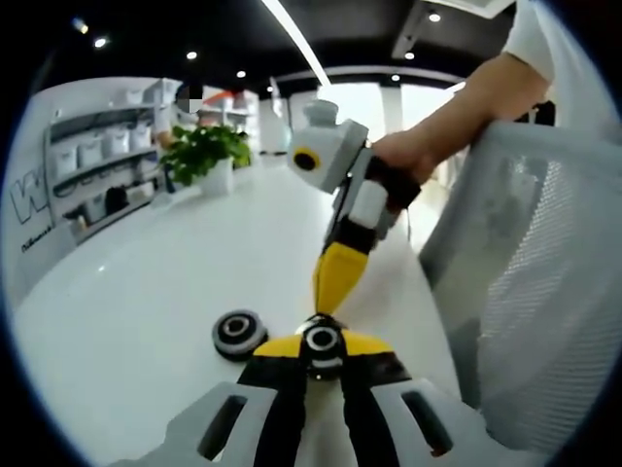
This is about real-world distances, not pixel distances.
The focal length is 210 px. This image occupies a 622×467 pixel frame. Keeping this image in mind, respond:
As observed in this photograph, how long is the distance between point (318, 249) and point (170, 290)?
0.202 metres

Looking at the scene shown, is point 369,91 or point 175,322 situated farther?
point 369,91

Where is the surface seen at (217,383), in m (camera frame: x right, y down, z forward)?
(-0.070, 0.101, 0.106)

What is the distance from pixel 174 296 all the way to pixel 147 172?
2.894 metres

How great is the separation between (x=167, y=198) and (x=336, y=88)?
493.5 cm

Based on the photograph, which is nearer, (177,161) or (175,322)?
(175,322)

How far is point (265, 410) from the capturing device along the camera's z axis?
0.048 metres

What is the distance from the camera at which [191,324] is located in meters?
0.157

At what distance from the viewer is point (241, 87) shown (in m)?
3.471

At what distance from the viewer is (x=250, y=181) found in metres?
0.911

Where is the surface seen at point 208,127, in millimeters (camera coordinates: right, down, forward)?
(-406, -413, 611)

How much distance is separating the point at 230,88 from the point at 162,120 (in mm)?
3404

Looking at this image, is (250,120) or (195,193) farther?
(250,120)

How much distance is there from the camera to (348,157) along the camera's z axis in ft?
0.576

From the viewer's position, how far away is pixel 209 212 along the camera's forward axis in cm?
50.3

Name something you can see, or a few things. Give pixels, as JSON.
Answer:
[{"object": "mesh chair", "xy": [544, 293]}]

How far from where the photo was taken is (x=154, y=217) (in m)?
0.565

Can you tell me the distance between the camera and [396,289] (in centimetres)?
18.6
